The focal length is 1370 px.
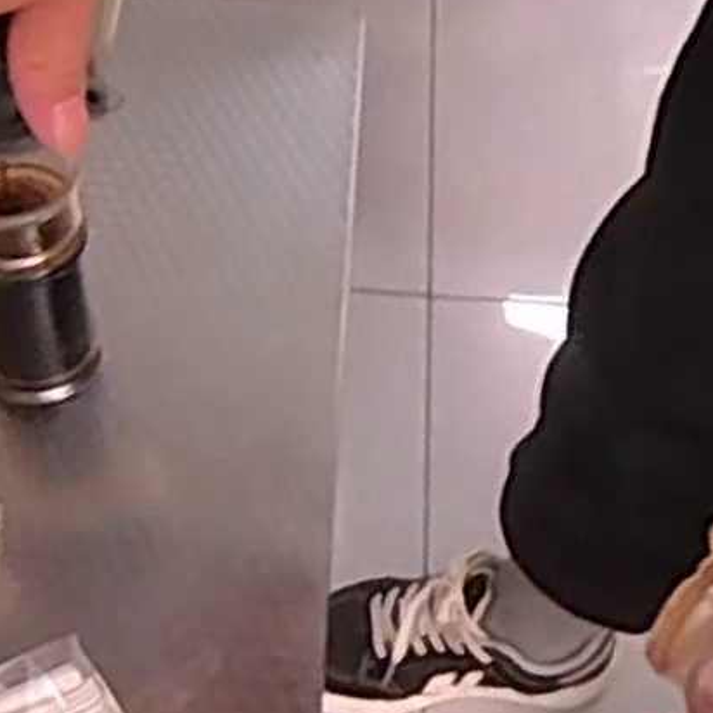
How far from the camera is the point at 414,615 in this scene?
1.036 m

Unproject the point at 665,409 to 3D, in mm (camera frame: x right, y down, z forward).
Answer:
(154, 26, 705)

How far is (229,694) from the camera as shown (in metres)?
0.537

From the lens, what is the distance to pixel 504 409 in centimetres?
131.5

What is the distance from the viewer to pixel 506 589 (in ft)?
3.359

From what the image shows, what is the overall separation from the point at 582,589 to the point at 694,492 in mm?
188

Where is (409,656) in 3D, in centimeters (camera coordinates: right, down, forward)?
(3.8, 22.3, 103.6)

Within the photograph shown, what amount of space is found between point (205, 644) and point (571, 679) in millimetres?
555

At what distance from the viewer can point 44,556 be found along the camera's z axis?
0.673 m

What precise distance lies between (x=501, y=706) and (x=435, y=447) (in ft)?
0.926

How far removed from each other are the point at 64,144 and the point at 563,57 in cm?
123.9

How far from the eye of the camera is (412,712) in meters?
1.072

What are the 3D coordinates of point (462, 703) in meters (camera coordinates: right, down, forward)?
(0.080, 0.266, 1.077)

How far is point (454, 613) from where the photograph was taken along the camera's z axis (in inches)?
40.13

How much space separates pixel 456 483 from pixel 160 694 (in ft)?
2.503

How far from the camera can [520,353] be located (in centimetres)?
133.3

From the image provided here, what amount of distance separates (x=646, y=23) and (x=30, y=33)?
1331mm

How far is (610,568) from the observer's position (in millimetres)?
863
